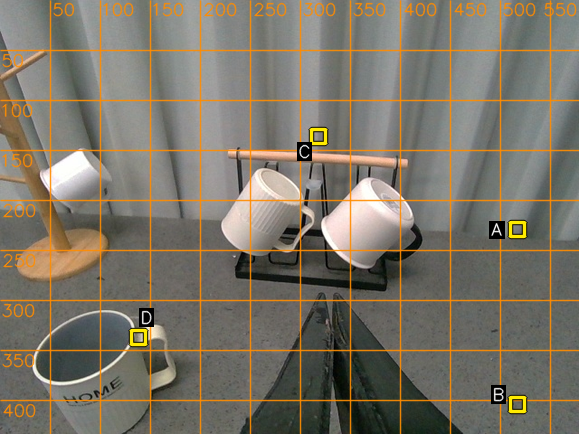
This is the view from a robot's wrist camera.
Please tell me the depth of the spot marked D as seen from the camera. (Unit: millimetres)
~336 millimetres
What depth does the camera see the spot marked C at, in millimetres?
~592 millimetres
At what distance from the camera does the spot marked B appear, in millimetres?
~370 millimetres
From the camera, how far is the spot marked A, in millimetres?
~646 millimetres
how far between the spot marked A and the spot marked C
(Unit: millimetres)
~399 millimetres
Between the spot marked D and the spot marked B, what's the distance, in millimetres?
~388 millimetres
